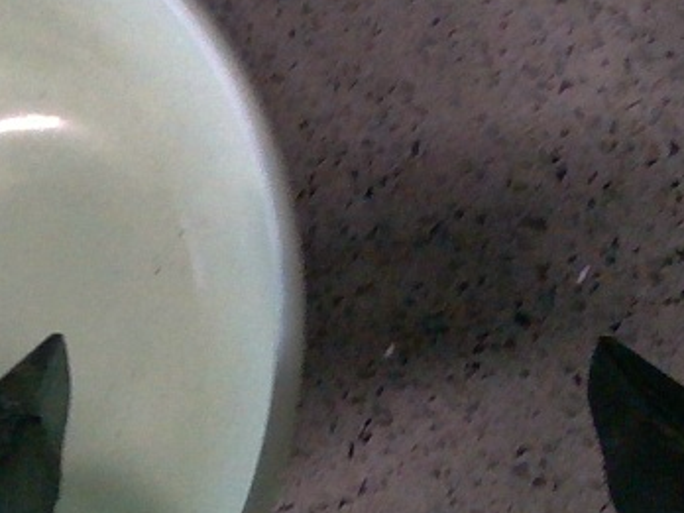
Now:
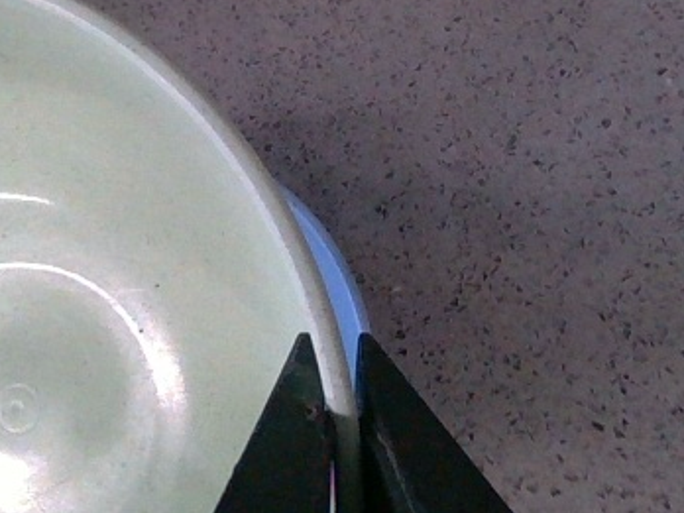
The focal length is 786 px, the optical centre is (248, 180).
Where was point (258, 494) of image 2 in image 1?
on the gripper
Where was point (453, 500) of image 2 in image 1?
on the gripper
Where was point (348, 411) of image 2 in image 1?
on the gripper
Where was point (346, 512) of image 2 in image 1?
on the gripper
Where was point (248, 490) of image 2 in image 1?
on the gripper
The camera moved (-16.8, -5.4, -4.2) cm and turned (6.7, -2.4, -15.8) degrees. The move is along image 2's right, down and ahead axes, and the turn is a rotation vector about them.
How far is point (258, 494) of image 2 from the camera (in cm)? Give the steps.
Match in image 1: it moves with the camera, so can't triangulate
Depth by eye ≈ 7.1 cm
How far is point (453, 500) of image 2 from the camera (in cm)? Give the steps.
Match in image 1: it moves with the camera, so can't triangulate
Depth by eye ≈ 7.1 cm
